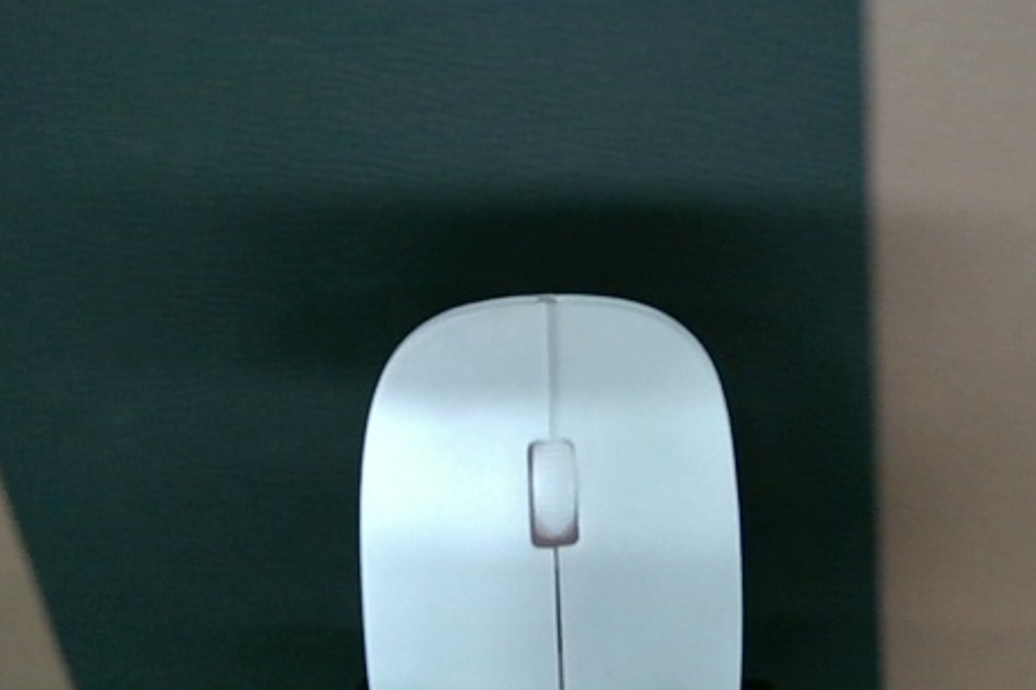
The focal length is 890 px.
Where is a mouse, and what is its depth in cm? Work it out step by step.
Position in the image: (554, 568)
Edges: (363, 612), (740, 598)
Apparent span = √((740 - 363)² + (612 - 598)²) = 377 px
True span ≈ 5.5 cm
Distance from the camera = focal length × true span / apparent span = 890 × 5.5 / 377 = 13.0 cm
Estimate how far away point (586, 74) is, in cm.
14.1
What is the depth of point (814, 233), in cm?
15.0
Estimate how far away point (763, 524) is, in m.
0.167
